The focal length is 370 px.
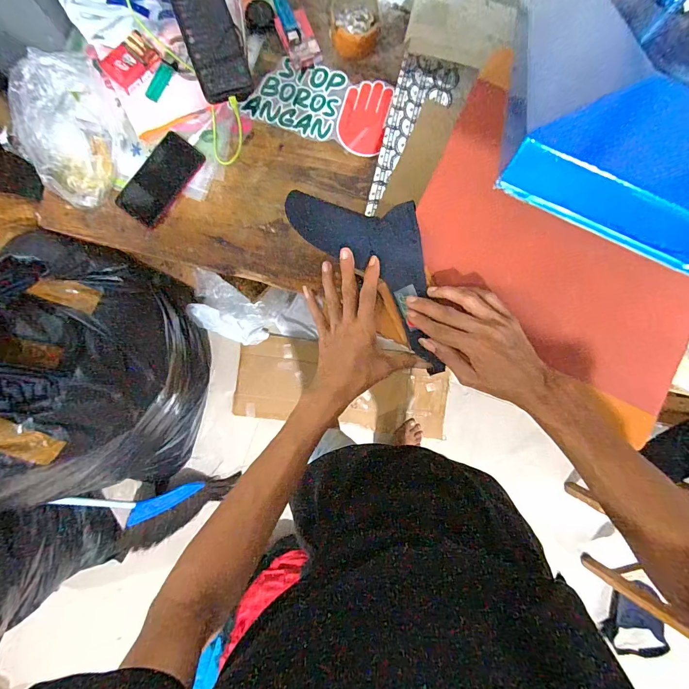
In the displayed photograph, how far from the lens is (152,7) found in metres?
0.609

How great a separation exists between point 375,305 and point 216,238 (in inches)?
13.28

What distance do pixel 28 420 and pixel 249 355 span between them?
729mm

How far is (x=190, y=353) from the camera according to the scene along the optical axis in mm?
1103

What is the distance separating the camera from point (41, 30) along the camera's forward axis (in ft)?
2.018

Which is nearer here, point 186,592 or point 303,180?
point 186,592

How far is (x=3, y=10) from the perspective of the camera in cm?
61.7

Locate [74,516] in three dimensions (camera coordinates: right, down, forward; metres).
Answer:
(-0.844, 0.539, 1.144)

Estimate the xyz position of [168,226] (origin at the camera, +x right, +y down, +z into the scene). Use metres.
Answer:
(-0.297, -0.198, 0.616)

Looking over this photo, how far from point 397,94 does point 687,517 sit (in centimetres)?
65.4

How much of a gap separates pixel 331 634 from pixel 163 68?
2.767 feet

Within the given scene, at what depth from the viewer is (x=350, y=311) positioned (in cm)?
43.5

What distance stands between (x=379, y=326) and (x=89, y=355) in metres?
0.535

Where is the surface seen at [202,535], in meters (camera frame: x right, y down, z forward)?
(-0.130, 0.175, 0.334)

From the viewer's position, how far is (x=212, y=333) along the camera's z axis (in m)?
1.311

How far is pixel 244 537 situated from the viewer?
13.14 inches

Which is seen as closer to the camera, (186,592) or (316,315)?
(186,592)

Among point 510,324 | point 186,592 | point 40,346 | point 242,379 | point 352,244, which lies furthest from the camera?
point 242,379

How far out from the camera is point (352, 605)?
0.377 m

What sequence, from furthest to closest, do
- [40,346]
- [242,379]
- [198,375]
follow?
[242,379]
[198,375]
[40,346]

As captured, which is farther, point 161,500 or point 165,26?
point 161,500

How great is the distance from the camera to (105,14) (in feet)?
1.977

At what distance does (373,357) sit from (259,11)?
64.5 cm
